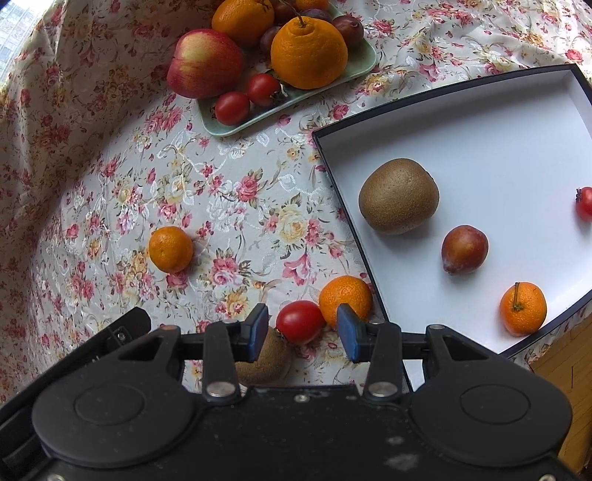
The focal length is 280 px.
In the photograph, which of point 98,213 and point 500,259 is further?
point 98,213

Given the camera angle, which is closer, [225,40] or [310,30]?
[310,30]

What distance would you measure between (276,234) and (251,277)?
1.72 inches

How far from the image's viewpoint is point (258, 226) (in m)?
0.238

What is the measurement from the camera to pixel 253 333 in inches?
3.90

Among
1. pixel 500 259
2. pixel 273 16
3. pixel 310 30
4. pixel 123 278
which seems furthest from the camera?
pixel 123 278

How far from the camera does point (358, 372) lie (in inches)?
8.45

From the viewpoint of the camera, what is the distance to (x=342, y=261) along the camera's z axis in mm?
223

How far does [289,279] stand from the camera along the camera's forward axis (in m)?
0.230

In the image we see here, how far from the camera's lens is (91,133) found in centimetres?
27.8

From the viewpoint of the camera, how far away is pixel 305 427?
46 mm

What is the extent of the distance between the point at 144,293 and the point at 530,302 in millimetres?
361

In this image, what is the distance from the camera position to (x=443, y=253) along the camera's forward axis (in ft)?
0.626

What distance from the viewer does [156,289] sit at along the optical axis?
0.255 m

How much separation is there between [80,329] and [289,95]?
40.3 cm

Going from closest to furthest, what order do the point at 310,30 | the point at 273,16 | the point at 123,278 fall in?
the point at 310,30
the point at 273,16
the point at 123,278

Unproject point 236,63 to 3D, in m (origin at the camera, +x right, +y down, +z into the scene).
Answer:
(-0.064, -0.169, 0.214)

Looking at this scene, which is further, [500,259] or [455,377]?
[500,259]

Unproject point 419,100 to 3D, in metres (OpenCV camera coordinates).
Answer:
(0.091, -0.113, 0.184)

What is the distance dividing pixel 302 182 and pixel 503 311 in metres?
0.202

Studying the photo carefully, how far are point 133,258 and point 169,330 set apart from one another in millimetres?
233

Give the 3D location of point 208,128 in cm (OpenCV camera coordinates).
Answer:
(-9.5, -11.2, 24.5)

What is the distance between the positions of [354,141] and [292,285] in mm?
131
